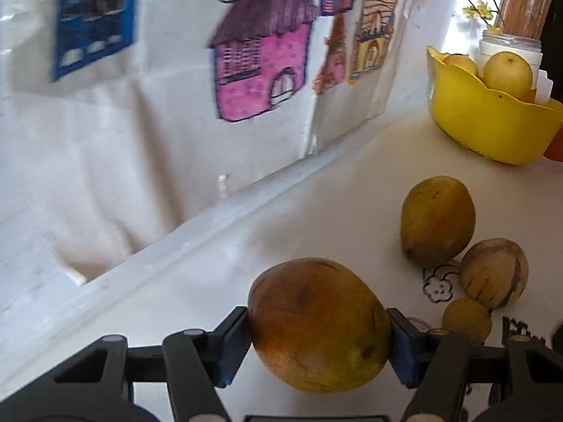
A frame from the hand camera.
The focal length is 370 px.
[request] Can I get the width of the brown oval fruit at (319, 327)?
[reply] 4.9 centimeters
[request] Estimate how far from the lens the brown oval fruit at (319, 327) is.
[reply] 11.5 centimeters
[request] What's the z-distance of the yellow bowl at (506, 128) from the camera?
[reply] 37.6 centimeters
